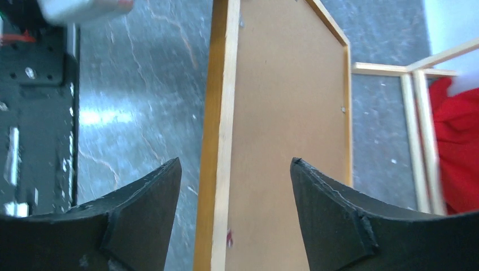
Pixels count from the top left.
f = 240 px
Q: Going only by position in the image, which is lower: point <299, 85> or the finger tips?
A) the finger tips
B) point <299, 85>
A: A
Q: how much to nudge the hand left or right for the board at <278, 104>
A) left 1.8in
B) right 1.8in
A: B
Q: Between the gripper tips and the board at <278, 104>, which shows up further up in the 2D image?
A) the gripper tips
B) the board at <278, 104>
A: B
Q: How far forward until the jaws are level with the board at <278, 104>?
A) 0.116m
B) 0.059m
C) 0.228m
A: A
